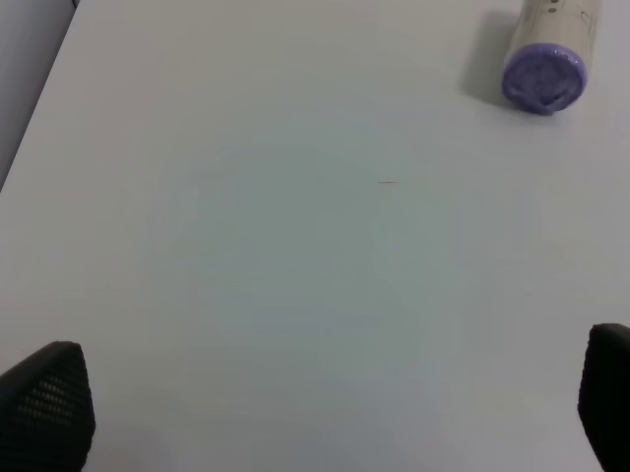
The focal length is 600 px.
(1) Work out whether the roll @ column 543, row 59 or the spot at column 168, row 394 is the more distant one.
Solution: the roll @ column 543, row 59
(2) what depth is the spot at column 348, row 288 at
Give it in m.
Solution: 0.397 m
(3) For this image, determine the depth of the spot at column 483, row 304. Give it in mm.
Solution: 388 mm
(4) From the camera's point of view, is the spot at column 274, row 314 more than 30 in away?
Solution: no
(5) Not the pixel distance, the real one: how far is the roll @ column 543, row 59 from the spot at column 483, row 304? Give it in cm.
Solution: 18.8 cm
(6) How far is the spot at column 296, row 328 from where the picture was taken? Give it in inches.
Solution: 15.1 in
